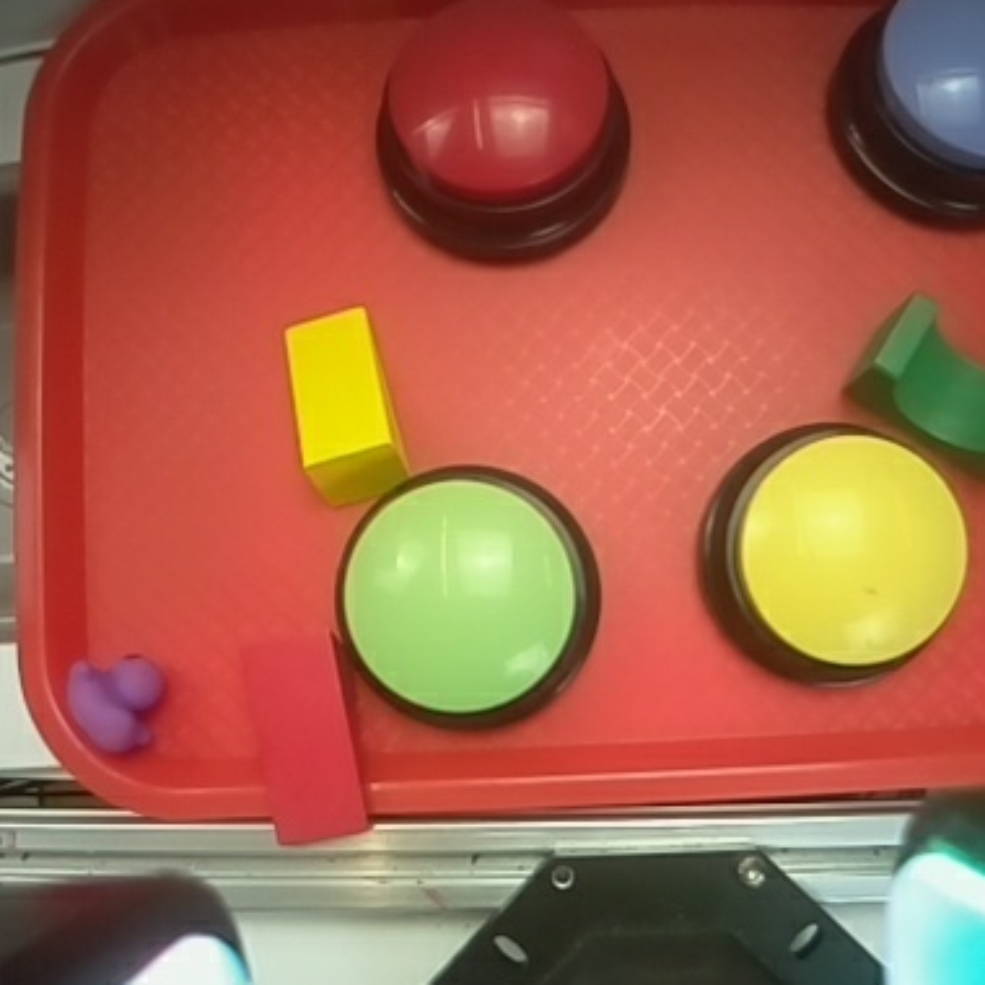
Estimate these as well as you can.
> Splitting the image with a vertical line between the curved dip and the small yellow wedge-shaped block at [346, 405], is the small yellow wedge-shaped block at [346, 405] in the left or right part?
left
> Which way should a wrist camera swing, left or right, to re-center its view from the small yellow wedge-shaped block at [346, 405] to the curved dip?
right
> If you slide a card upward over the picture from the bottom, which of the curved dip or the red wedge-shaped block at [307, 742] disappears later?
the curved dip
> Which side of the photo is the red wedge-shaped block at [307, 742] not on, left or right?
right
